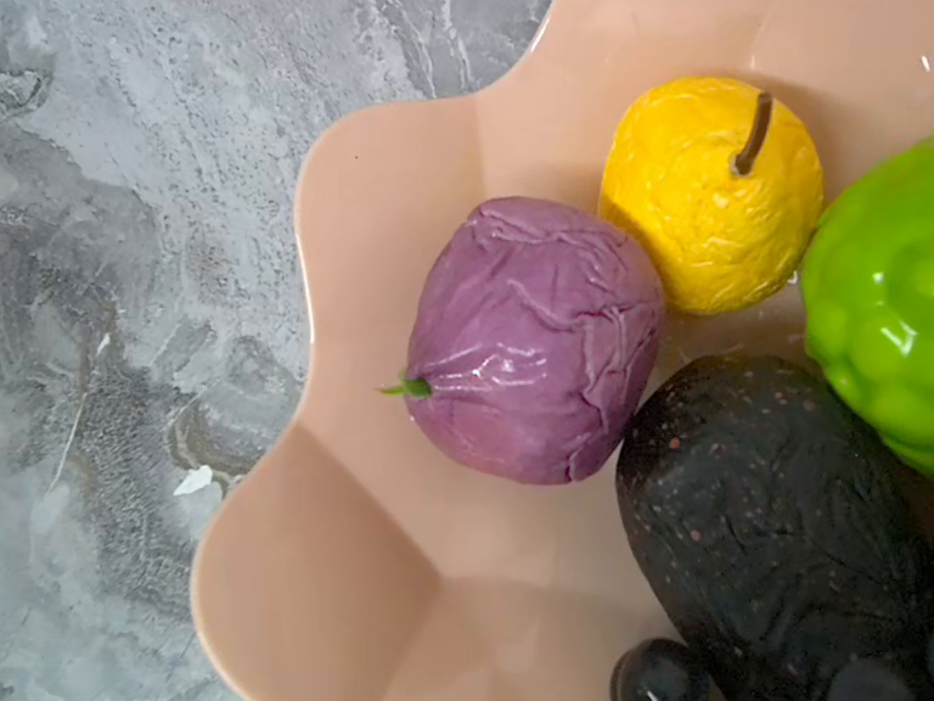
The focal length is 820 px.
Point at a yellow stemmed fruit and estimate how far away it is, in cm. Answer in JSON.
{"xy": [708, 202], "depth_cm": 16.5}
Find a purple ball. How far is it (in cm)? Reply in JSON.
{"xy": [532, 342], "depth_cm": 15.5}
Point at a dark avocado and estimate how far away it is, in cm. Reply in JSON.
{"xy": [772, 531], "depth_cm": 15.1}
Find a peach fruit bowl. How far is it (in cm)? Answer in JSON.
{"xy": [416, 622], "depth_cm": 18.7}
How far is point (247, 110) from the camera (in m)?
0.295
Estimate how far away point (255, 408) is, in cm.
25.3
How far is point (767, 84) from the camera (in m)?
0.211
